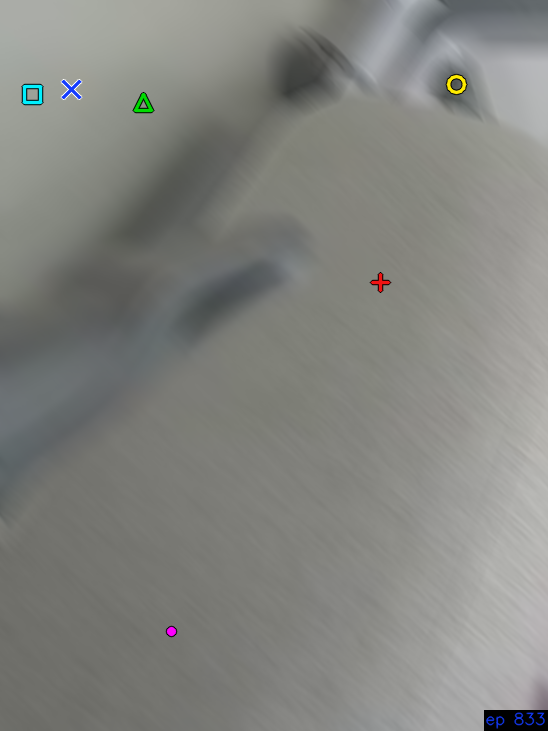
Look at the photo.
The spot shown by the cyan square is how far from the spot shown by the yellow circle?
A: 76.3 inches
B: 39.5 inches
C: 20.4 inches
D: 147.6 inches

C

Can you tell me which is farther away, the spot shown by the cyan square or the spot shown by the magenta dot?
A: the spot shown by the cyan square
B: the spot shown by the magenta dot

A

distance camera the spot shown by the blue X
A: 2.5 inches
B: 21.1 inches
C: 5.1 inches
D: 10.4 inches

B

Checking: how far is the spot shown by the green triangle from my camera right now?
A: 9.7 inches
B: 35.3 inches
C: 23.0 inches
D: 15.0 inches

C

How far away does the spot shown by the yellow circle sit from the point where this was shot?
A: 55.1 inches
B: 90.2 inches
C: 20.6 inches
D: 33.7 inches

D

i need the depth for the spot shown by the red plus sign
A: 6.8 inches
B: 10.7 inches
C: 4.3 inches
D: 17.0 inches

D

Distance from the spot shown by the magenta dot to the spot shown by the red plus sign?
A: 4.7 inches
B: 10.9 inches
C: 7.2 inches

C

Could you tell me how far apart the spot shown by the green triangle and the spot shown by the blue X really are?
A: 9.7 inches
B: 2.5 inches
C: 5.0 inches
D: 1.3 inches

B

